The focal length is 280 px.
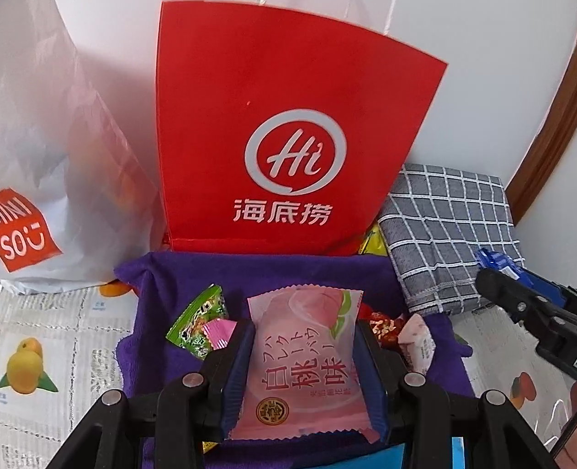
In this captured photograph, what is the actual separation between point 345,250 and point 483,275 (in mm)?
204

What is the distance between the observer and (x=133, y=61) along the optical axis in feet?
0.77

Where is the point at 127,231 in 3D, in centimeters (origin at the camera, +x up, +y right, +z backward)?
(0.5, -16.0, -24.6)

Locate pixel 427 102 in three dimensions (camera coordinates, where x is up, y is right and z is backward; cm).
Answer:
(11.8, 11.9, -20.6)

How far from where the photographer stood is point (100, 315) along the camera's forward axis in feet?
0.78

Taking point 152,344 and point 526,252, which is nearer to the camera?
point 152,344

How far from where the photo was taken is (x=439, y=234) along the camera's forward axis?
35.6 cm

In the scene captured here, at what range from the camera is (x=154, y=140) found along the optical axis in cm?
30.8

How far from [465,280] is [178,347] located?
352mm

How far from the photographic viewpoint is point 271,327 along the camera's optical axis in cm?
10.8

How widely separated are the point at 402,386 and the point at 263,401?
0.165 ft

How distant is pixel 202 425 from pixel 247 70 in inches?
7.65

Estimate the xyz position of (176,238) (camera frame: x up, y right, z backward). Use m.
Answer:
(-0.003, -0.116, -0.273)

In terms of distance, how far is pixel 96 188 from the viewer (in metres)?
0.19

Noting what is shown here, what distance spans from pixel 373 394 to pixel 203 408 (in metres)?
0.05

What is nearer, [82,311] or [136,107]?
[82,311]

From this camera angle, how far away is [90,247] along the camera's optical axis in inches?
8.34

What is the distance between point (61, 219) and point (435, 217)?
450mm

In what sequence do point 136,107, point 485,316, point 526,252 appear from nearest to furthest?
point 136,107 → point 485,316 → point 526,252

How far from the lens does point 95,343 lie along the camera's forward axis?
0.713ft

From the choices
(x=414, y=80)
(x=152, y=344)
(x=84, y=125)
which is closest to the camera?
(x=84, y=125)

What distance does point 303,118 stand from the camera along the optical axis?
201mm

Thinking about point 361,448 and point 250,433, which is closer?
point 250,433
